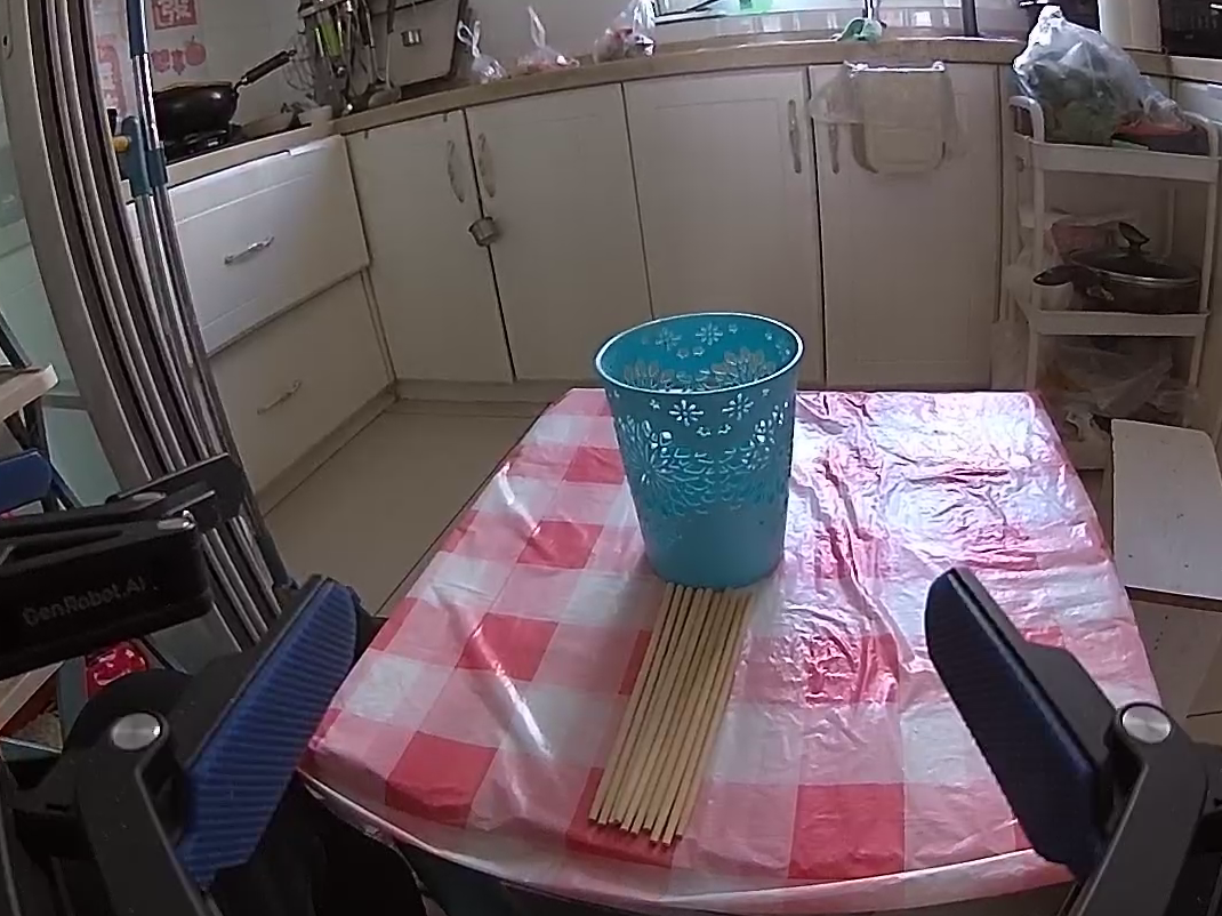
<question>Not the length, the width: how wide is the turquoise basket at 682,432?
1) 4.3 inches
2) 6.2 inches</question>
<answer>1) 4.3 inches</answer>
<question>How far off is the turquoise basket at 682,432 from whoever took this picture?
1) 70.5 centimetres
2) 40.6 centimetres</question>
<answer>2) 40.6 centimetres</answer>
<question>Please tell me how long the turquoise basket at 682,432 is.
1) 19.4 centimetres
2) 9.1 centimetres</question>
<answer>1) 19.4 centimetres</answer>
